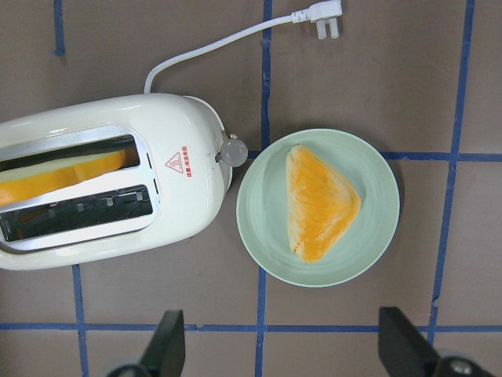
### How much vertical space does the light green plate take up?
Approx. 1.7 cm

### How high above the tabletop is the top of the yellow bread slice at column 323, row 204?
Approx. 4.5 cm

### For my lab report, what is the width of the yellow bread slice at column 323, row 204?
Approx. 8.7 cm

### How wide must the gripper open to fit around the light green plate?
Approx. 20.0 cm

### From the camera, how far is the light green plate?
Approx. 45.7 cm

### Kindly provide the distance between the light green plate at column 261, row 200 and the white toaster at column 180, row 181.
Approx. 17.4 cm

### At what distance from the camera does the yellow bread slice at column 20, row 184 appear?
Approx. 24.3 cm

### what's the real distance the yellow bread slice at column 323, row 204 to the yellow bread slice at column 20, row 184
Approx. 29.5 cm

